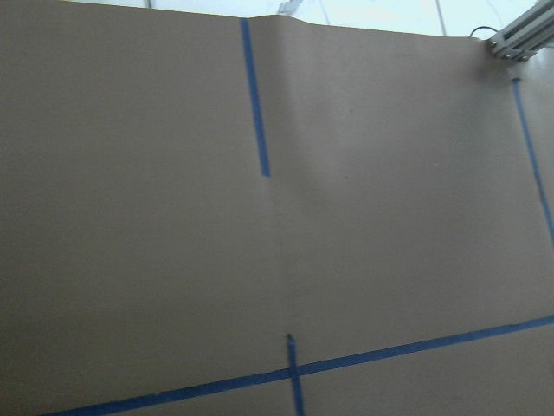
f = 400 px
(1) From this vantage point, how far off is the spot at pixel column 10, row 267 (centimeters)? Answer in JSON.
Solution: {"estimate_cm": 36.0}
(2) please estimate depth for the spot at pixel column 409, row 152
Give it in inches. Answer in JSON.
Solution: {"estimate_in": 20.8}
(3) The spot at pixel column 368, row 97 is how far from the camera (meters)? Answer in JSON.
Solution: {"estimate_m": 0.524}
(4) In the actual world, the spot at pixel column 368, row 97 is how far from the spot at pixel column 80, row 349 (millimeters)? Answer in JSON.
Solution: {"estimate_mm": 434}
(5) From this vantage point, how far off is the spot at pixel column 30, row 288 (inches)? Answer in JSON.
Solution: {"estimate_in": 14.2}
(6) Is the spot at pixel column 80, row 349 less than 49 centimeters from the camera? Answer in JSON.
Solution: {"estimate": true}
